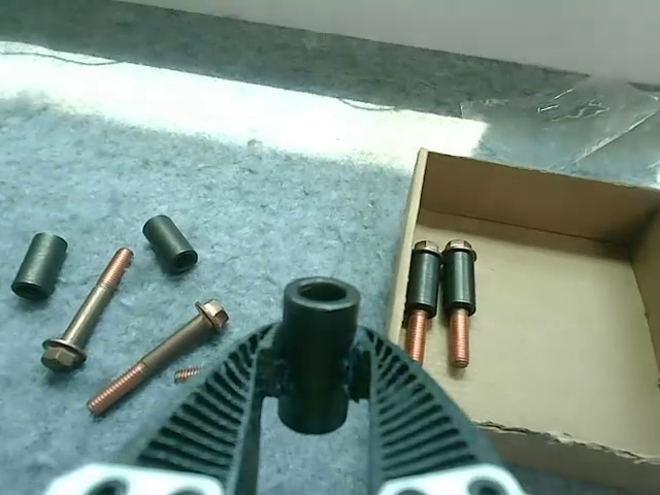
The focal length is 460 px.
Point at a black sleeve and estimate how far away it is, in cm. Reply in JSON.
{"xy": [322, 309], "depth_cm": 10.6}
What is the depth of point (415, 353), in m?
0.23
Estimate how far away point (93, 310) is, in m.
0.24
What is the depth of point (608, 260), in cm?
29.3
